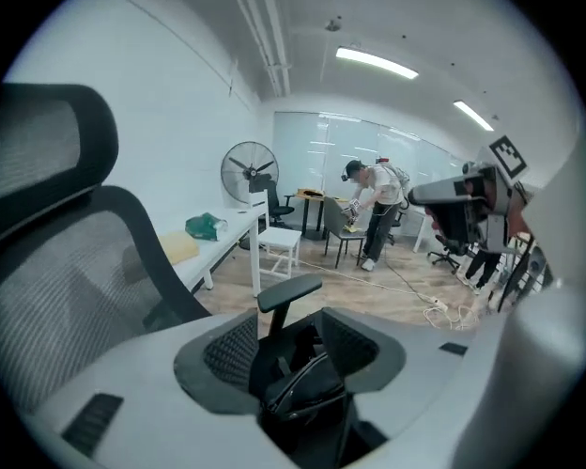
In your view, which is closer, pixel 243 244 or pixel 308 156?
pixel 243 244

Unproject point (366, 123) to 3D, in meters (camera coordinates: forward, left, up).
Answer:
(2.371, -1.562, 2.353)

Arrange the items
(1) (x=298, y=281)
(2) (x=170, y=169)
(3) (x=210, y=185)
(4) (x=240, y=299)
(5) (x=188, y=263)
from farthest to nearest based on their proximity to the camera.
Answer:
(3) (x=210, y=185) → (4) (x=240, y=299) → (2) (x=170, y=169) → (1) (x=298, y=281) → (5) (x=188, y=263)

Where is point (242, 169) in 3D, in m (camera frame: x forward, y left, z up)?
(1.718, 0.659, 0.859)

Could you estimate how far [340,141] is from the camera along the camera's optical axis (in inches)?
102.01

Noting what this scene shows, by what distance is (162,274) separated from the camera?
0.21 metres

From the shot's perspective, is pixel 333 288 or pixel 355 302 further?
pixel 333 288

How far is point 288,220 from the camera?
3300mm

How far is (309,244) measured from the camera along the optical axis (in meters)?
2.40

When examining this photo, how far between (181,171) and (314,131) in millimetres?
2673

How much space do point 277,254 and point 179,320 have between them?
1.84m

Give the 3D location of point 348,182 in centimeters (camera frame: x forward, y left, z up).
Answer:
(290.5, -122.5, 113.7)

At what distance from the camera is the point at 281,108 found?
239.8 centimetres

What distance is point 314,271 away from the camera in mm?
1717

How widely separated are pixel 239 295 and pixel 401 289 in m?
1.84

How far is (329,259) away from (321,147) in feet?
7.55

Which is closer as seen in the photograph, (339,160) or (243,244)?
(243,244)

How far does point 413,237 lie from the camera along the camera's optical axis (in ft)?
10.01

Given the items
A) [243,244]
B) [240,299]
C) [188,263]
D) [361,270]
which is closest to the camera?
[188,263]

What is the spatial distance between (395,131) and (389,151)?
528 millimetres

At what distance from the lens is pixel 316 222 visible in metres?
3.14

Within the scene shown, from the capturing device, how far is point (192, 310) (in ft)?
0.81

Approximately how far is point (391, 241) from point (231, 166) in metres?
3.18
